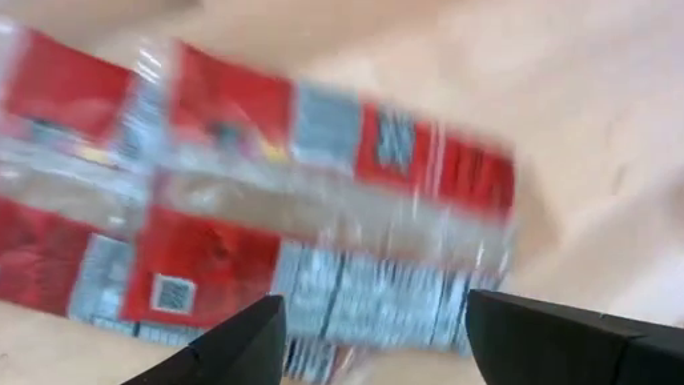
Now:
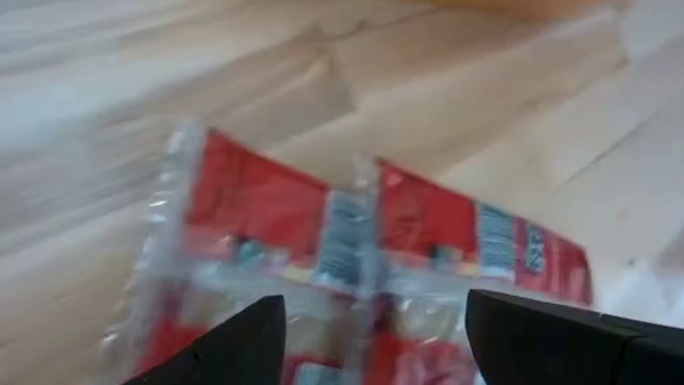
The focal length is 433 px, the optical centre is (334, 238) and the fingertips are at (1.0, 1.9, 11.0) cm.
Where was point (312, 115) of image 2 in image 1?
[147, 11]
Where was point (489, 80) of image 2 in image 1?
out of view
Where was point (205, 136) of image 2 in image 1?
[25, 35]
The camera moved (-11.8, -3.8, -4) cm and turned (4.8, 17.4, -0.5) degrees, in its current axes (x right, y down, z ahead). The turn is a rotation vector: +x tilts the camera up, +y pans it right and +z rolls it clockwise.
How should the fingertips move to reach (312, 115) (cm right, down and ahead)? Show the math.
Match in image 1: (147, 11)
Lens distortion: small
Corrected for the turn = (147, 11) rotated by (-4.8, -17.4, 0.5) degrees = (-23, 13)
Shift in x = -23 − 312 = -335 px
Pixels from centre = -23 − 334 = -357 px
Depth = (focal length × move right − pixels from centre × move ahead) / shift = (433 × (-11.8) − (-357) × (-4)) / (-335) = (-5109.4 − 1428) / (-335) = -6537.4 / (-335) = 19.5 cm
Right of the camera = (x − centre x) × depth / focal length = (312 − 334) × 19.5 / 433 = -1.0 cm
Down from the camera = (y − centre y) × depth / focal length = (115 − 238) × 19.5 / 433 = -5.5 cm
Offset = (right, down, depth) − fingertips = (-1.0, -5.5, 19.5) − (1.0, 1.9, 11.0) = (-2.0, -7.4, 8.5) cm
Would the fingertips close on that exact spot? no
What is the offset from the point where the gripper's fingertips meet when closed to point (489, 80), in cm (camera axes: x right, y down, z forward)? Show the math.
Match in image 1: out of view, so can't triangulate
Depth by eye ≈ 27.3 cm
Right of the camera = (x − centre x) × depth / focal length = (489 − 334) × 27.3 / 433 = 9.8 cm
Down from the camera = (y − centre y) × depth / focal length = (80 − 238) × 27.3 / 433 = -10.0 cm
Offset = (right, down, depth) − fingertips = (9.8, -10.0, 27.3) − (1.0, 1.9, 11.0) = (8.8, -11.9, 16.3) cm
Would the fingertips close on that exact spot? no
